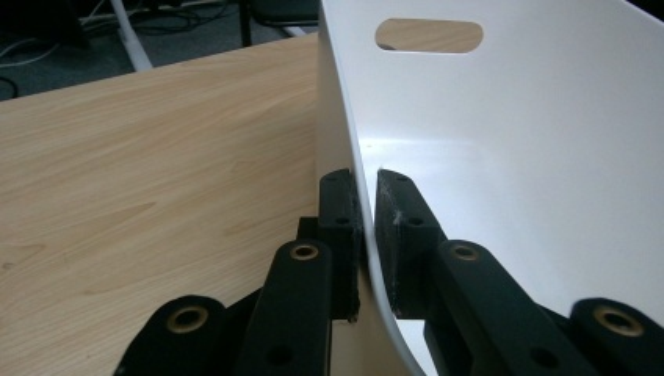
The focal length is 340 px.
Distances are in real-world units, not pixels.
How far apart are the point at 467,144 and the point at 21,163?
37.6 centimetres

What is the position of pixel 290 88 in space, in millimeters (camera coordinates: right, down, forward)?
(-46, -111, 375)

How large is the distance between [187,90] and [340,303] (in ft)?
1.136

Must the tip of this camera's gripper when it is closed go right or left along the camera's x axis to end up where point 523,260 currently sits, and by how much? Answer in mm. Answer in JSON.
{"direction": "right", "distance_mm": 124}

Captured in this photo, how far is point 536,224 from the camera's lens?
0.250 metres

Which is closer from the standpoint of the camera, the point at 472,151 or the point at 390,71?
the point at 390,71

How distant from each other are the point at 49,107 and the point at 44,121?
0.022 meters

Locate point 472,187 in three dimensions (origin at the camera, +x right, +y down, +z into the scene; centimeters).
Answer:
(11.4, -0.1, 27.7)

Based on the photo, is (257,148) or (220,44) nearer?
(257,148)

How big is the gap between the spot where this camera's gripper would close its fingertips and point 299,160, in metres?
0.193

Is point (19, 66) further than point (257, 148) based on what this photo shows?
Yes

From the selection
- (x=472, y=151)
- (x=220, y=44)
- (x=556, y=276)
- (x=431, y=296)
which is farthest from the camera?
(x=220, y=44)

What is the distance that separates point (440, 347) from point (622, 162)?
20.8 centimetres

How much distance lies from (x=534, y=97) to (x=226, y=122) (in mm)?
267

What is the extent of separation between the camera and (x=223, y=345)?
0.190 feet

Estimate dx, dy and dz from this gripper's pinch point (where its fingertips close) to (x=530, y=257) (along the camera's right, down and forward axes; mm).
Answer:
(129, 41, 123)

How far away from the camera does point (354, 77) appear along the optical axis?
26.8 centimetres

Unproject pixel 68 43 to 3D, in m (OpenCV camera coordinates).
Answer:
(-1.036, -0.573, 1.325)

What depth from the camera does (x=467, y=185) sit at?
0.277 meters

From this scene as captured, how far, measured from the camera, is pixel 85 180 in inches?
10.57

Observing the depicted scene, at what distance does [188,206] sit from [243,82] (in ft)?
0.578

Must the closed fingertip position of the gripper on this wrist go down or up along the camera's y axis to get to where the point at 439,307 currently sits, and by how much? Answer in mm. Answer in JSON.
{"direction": "down", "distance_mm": 18}

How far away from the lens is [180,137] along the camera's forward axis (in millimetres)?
310

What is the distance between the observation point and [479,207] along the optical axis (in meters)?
0.264

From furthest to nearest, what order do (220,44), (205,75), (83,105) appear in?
(220,44)
(205,75)
(83,105)

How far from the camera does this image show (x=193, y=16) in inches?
71.58

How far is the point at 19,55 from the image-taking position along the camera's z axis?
4.795 feet
